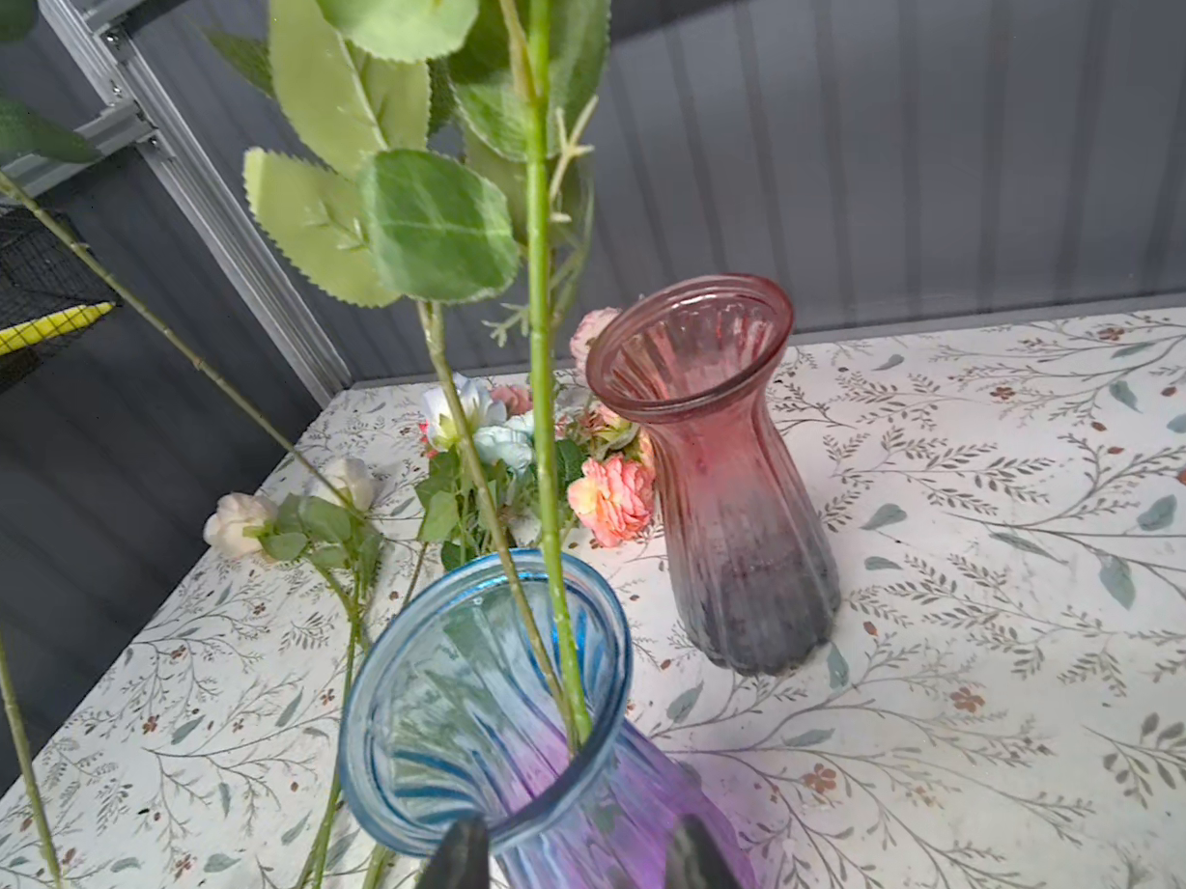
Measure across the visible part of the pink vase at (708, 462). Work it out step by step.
True size ≈ 22.0 cm
Edge pixels: (679, 284), (744, 673)
Apparent size = √((744 − 679)² + (673 − 284)²) = 394 px
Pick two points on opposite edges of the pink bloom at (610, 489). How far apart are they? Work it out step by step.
True size ≈ 6.8 cm
Edge pixels: (608, 546), (612, 457)
Apparent size = √((612 − 608)² + (546 − 457)²) = 89 px
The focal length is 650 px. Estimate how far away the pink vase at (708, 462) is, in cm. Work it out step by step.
Depth = focal length × true size ÷ apparent size = 650 × 22.0 ÷ 394 = 36.3 cm
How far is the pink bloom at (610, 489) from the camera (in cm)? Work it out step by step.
Depth = focal length × true size ÷ apparent size = 650 × 6.8 ÷ 89 = 49.7 cm
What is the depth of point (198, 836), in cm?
48.5
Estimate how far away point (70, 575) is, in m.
0.698
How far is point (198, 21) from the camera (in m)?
0.667
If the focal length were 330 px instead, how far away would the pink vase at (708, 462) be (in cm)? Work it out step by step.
Depth = focal length × true size ÷ apparent size = 330 × 22.0 ÷ 394 = 18.4 cm
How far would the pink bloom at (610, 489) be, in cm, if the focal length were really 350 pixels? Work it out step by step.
Depth = focal length × true size ÷ apparent size = 350 × 6.8 ÷ 89 = 26.7 cm
